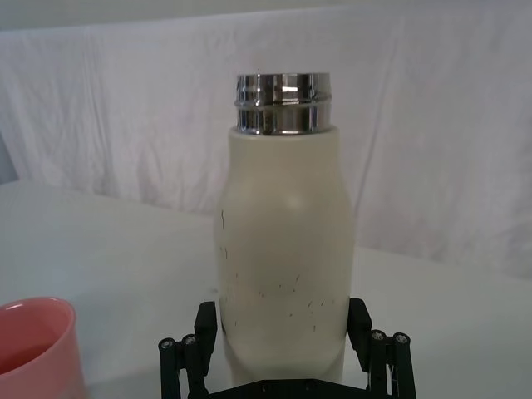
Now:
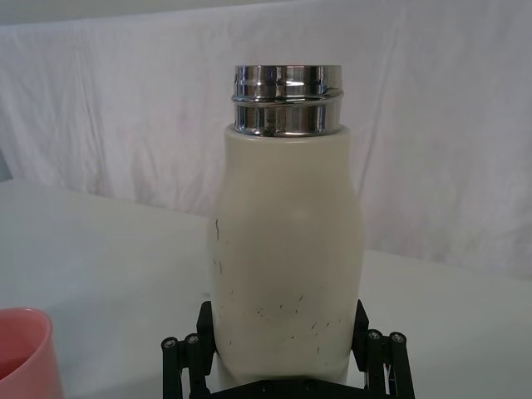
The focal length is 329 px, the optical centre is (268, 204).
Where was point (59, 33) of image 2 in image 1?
[68, 38]
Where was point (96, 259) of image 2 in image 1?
[105, 257]
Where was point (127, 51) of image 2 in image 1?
[135, 56]
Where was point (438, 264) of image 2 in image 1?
[436, 263]
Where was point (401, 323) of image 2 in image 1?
[401, 320]
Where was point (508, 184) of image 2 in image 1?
[503, 186]
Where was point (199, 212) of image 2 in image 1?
[203, 212]
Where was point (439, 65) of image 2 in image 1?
[437, 71]
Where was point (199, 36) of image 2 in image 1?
[205, 41]
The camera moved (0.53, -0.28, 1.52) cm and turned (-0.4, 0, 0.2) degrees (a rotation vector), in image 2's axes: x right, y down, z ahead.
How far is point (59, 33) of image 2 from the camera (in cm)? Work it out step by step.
In image 1: (68, 38)
Lens distortion: small
Without the rotation = (68, 38) rotated by (0.4, 0, -0.2) degrees = (67, 36)
Parallax in x = 67 − 59 = 8 px, too small to triangulate
Estimated depth ≈ 60.3 cm
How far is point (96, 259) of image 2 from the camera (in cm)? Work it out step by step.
In image 1: (105, 257)
Lens distortion: small
Without the rotation = (105, 257) rotated by (0.4, 0, -0.2) degrees = (105, 255)
Parallax in x = 105 − 96 = 9 px, too small to triangulate
Estimated depth ≈ 41.5 cm
